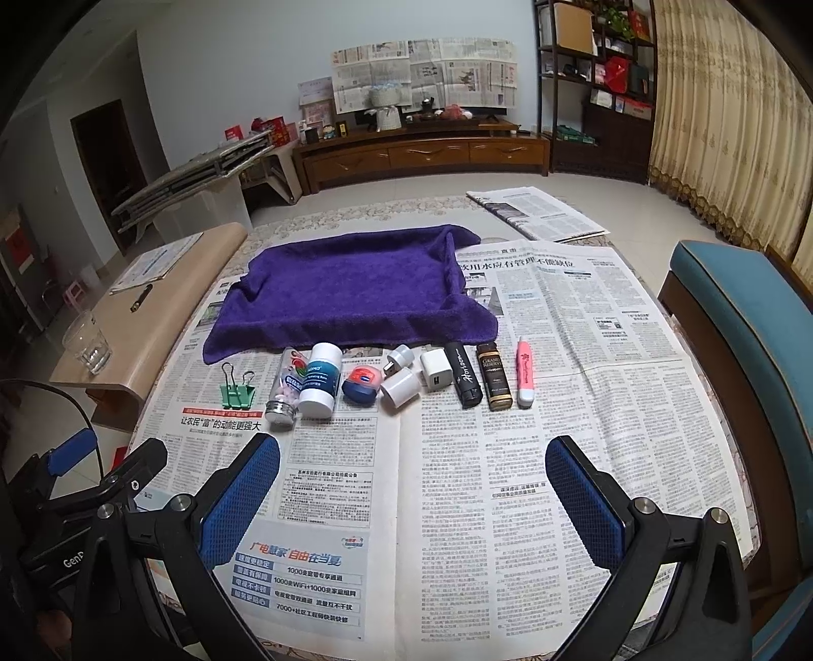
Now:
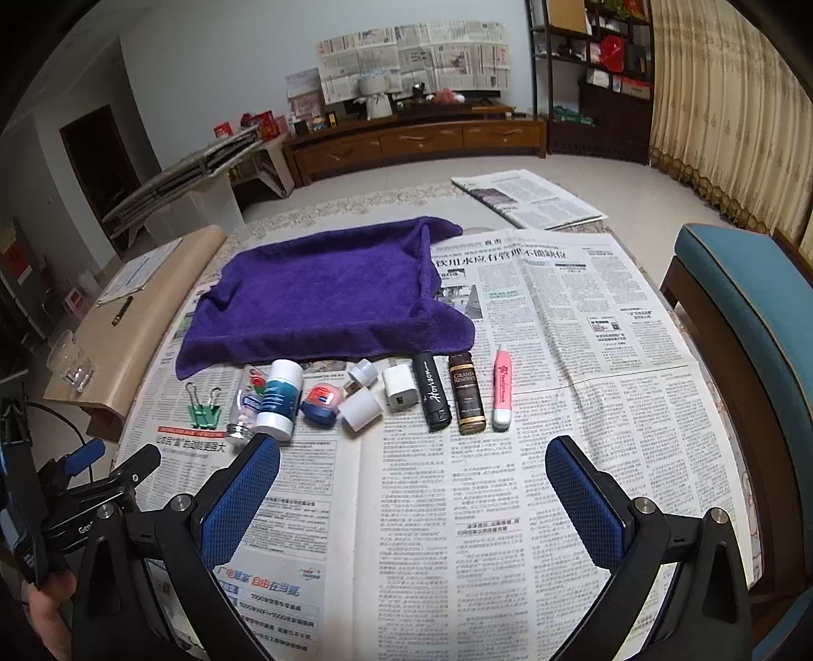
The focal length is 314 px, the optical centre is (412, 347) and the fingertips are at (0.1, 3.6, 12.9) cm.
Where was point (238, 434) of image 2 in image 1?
[278, 410]
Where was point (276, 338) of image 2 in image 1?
[316, 324]
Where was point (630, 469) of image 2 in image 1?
[636, 441]
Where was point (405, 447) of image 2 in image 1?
[442, 421]
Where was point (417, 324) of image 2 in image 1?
[451, 315]
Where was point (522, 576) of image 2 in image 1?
[551, 533]
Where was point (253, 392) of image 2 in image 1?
[294, 372]
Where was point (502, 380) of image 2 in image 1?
[525, 365]
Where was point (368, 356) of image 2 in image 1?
[405, 342]
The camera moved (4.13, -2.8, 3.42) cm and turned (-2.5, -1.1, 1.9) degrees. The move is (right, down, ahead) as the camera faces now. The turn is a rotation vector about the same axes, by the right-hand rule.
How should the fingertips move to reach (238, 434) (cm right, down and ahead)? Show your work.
In image 1: (278, 410)
Lens distortion: too large to triangulate
Depth by eye ≈ 25.1 cm
Right of the camera ≈ -16.2 cm
Down from the camera ≈ 8.1 cm
From the fingertips = (right, down, depth) - fingertips = (-16.2, 8.1, 25.1) - (0.1, 3.6, 12.9) = (-16.3, 4.5, 12.2) cm
Is that point where the fingertips would close? no
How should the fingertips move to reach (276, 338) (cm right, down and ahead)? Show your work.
In image 1: (316, 324)
Lens distortion: too large to triangulate
Depth by eye ≈ 31.4 cm
Right of the camera ≈ -14.6 cm
Down from the camera ≈ -1.0 cm
From the fingertips = (right, down, depth) - fingertips = (-14.6, -1.0, 31.4) - (0.1, 3.6, 12.9) = (-14.7, -4.6, 18.5) cm
Is that point where the fingertips would close? no
